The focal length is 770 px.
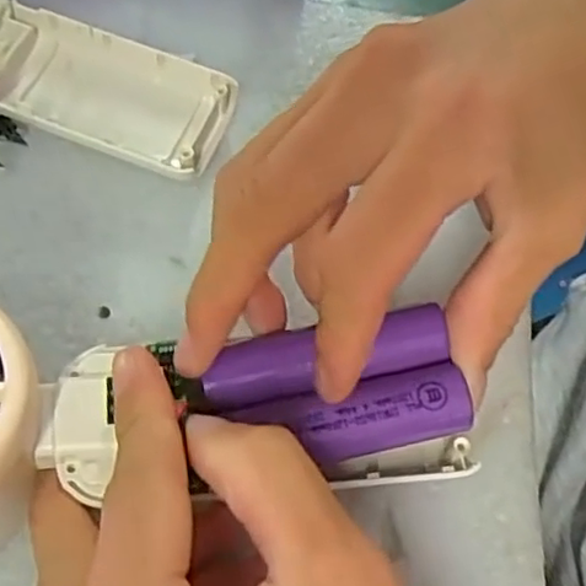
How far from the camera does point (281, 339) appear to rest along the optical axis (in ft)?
0.666

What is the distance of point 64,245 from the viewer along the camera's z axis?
0.806 feet

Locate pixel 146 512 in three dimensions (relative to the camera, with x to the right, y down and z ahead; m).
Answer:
(-0.029, 0.043, 0.155)

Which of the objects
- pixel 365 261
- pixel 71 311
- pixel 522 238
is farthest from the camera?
pixel 71 311

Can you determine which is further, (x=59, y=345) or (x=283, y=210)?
(x=59, y=345)

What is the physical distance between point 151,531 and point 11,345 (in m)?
0.057

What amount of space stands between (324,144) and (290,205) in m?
0.016

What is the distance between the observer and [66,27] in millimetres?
263

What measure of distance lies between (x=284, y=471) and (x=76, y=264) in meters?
0.114

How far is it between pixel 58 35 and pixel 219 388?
14.6cm

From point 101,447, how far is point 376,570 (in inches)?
2.93

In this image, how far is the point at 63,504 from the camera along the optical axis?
0.620 feet

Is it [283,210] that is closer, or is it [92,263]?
[283,210]

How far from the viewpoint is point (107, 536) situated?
15.0 centimetres

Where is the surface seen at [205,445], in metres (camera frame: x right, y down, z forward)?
(-0.019, 0.033, 0.171)

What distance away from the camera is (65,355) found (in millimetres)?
229

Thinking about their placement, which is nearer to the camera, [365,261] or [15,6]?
[365,261]

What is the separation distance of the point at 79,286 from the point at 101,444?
0.214 ft

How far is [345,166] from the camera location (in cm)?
17.3

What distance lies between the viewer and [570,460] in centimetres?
34.1

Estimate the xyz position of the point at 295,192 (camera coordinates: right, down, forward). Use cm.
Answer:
(0.1, -2.3, 17.5)

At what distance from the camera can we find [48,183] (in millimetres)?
256

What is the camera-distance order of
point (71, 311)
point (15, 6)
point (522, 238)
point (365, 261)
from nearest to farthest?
point (365, 261) → point (522, 238) → point (71, 311) → point (15, 6)
